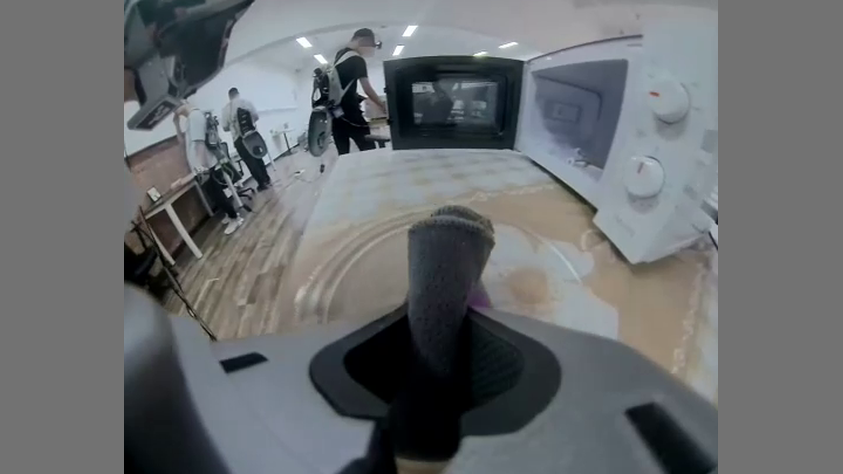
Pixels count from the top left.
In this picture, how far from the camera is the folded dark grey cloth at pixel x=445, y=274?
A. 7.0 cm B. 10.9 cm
A
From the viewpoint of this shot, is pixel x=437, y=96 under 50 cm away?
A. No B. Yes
B
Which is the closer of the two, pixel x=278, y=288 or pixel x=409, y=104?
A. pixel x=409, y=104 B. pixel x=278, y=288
A
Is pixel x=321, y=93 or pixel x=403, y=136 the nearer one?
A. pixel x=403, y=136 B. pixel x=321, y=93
A
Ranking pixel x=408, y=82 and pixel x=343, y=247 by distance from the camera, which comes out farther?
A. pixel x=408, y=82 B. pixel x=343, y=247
A
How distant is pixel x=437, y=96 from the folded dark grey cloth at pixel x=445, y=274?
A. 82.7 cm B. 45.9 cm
B
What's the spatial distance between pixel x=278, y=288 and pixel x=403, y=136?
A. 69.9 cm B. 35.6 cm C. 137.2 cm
C
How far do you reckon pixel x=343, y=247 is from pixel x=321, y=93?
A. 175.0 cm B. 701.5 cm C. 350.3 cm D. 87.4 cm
A
